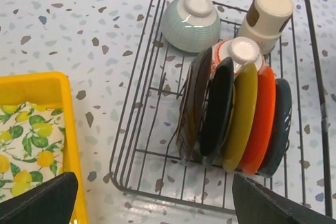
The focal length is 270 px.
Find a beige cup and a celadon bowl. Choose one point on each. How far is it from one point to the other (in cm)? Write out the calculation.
Beige cup: pixel (266, 14), depth ≈ 42.5 cm
Celadon bowl: pixel (190, 23), depth ≈ 44.1 cm
Offset across the image ≈ 12.1 cm
Depth offset = 44.1 - 42.5 = 1.6 cm
Distance = √(offset across the image² + depth offset²) = √(12.1² + 1.6²) = 12.2 cm
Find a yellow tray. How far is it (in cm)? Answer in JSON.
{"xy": [26, 86], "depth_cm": 36.2}
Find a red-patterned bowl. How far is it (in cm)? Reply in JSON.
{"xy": [242, 48], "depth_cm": 41.5}
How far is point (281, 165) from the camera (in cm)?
43.7
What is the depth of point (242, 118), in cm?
30.6
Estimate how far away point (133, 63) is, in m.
0.469
